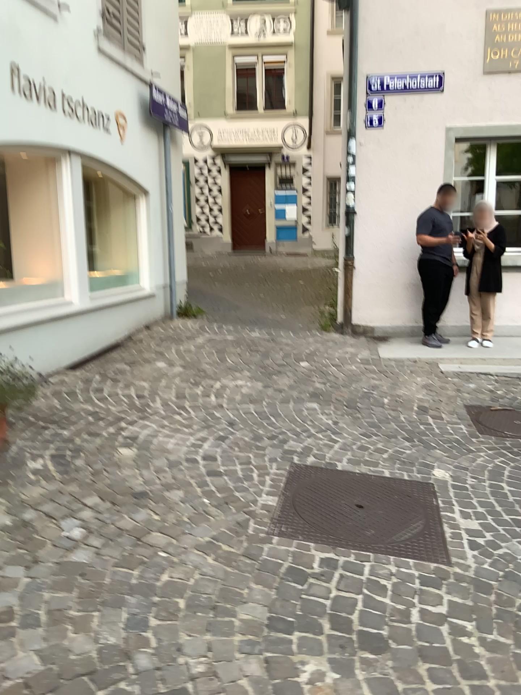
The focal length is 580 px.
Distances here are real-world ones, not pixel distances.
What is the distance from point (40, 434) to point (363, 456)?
2.00m

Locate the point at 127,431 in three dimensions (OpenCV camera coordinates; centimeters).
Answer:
(-86, 55, 372)

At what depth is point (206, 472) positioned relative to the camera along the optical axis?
10.6ft

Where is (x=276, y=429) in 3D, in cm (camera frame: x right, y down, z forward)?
(10, 56, 391)

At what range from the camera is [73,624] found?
6.64 feet

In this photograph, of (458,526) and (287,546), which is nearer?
(287,546)

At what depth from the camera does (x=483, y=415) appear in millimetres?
4426

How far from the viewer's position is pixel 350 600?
89.6 inches

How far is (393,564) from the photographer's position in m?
2.50

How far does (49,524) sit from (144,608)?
2.45ft

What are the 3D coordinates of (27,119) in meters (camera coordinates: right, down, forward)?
(-1.82, -1.75, 4.50)

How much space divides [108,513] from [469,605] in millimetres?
1629

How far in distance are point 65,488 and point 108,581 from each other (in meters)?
0.82

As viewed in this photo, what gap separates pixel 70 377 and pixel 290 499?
2.52m

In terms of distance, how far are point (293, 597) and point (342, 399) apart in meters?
2.44

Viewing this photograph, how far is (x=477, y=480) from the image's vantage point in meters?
3.36

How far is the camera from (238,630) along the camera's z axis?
2066 millimetres

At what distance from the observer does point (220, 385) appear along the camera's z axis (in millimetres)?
4738

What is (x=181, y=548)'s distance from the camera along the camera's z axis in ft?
8.24
